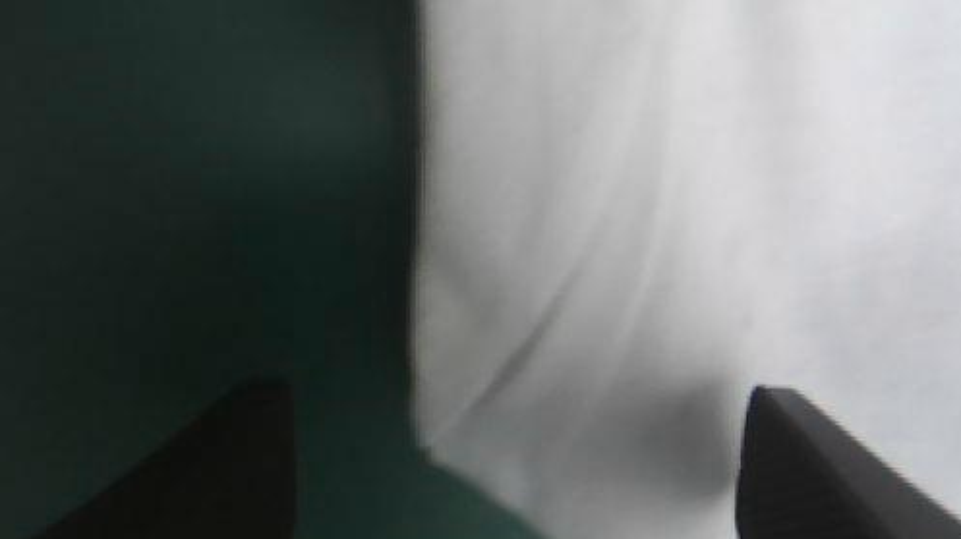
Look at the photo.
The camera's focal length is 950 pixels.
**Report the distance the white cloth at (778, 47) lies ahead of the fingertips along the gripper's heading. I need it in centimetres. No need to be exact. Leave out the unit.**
2

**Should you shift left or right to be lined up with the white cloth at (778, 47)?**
right

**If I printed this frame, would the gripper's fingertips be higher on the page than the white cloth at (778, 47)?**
no

